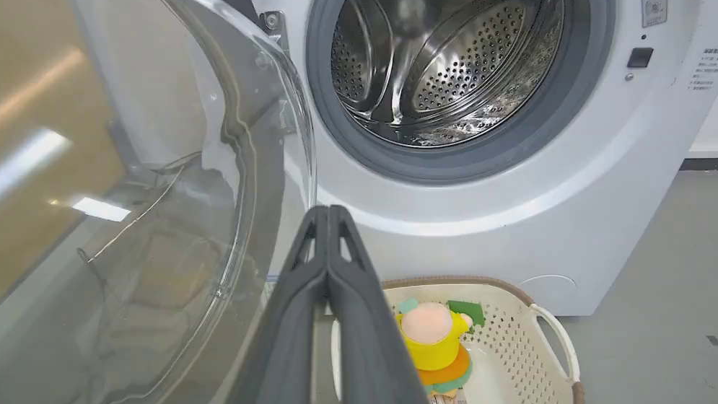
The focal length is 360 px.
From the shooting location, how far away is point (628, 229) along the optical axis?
52.5 centimetres

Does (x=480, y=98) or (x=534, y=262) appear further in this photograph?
(x=480, y=98)

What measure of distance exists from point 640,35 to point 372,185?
1.138 ft

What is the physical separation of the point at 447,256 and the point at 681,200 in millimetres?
812

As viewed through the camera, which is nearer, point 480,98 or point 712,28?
point 712,28

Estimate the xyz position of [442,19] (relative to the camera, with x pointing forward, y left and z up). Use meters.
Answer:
(0.715, -0.168, 0.369)

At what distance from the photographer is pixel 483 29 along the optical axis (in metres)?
0.72

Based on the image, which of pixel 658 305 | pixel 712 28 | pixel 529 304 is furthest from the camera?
pixel 658 305

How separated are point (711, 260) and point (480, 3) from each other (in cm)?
74.2

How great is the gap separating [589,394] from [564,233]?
271 millimetres

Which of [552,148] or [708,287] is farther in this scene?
[708,287]

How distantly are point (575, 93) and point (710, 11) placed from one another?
5.48 inches

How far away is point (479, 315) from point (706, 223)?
751mm

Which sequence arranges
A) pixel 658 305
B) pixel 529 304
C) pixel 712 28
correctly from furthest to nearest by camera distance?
pixel 658 305 > pixel 529 304 > pixel 712 28

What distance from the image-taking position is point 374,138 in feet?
1.58

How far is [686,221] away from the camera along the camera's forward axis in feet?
2.89

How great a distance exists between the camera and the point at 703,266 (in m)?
0.77

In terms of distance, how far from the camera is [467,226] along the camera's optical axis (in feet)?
1.74

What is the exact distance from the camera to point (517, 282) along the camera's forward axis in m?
0.59

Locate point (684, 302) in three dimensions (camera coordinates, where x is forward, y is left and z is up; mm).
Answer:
(699, -630, -195)

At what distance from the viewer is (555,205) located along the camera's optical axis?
498 millimetres

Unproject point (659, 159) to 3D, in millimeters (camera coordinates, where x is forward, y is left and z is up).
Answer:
(453, -377, 53)

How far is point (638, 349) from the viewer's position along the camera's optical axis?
0.63m
